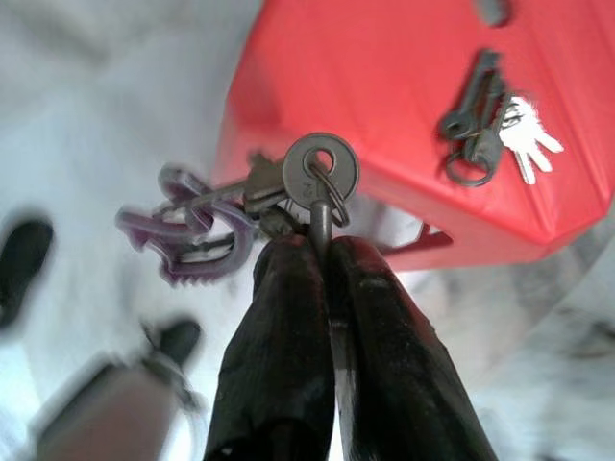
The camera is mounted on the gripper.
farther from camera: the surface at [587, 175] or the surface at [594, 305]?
the surface at [594, 305]
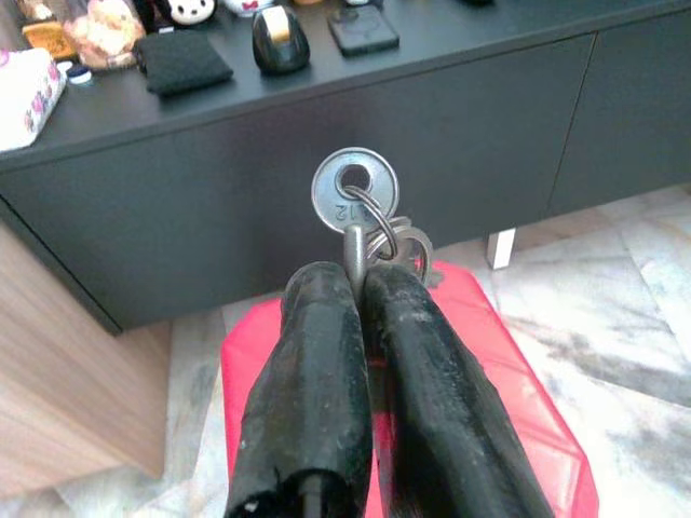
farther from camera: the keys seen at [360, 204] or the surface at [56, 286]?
the surface at [56, 286]
